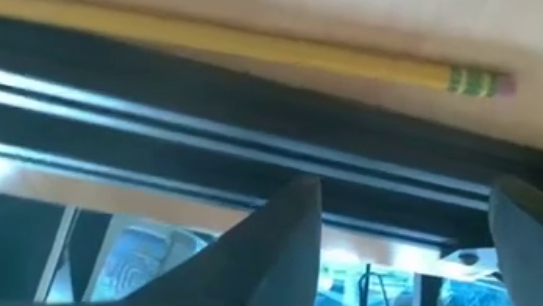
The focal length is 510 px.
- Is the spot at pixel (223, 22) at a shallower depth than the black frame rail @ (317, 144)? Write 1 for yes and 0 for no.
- 1
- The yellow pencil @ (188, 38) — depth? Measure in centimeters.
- 14.4cm from the camera.
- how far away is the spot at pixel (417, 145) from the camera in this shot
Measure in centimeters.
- The depth is 16.6cm.
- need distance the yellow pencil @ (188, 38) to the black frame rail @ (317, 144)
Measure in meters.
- The distance is about 0.051m.
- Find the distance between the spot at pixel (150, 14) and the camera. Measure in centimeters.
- Estimated at 14.2cm.
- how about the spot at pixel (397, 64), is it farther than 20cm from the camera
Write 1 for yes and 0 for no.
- 0
